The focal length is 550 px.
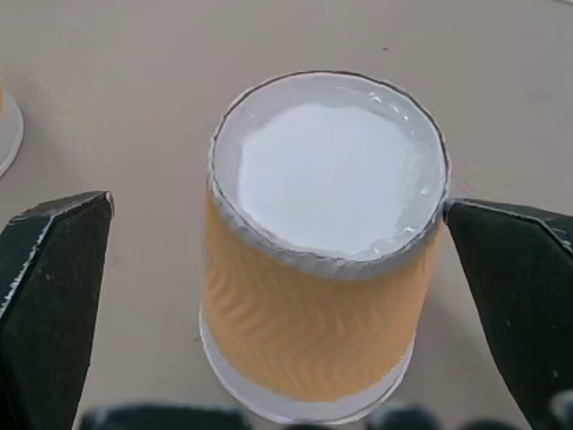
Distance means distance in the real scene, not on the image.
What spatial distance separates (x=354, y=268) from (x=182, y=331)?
8.7cm

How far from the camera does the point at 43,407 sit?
0.218 ft

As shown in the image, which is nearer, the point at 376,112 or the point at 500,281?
the point at 500,281

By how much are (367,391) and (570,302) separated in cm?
8.6

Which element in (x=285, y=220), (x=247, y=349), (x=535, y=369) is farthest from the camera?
(x=247, y=349)

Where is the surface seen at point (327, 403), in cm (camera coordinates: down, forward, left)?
(5.0, 14.9, -1.1)

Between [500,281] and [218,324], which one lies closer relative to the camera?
[500,281]

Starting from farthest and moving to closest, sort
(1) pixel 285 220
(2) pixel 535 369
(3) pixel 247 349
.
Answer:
(3) pixel 247 349
(1) pixel 285 220
(2) pixel 535 369

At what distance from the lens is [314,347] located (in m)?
0.13

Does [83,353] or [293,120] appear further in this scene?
[293,120]

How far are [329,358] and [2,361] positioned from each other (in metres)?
0.09

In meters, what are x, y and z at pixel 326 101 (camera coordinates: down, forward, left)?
(-0.027, 0.129, -0.010)

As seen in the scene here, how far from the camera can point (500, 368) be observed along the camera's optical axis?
0.306 feet

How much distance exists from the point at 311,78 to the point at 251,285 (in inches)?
2.03

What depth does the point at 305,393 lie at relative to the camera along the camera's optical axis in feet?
0.48

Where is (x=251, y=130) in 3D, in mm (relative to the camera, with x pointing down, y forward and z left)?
(-19, 123, 7)

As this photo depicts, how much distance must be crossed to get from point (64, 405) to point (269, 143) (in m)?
0.07

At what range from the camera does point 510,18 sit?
28.0cm

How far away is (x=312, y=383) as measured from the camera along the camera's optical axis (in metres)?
0.14

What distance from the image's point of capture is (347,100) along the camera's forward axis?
0.425 feet

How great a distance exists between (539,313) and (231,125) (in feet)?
0.24

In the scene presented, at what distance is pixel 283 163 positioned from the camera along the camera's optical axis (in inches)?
4.65

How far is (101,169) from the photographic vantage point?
0.707ft
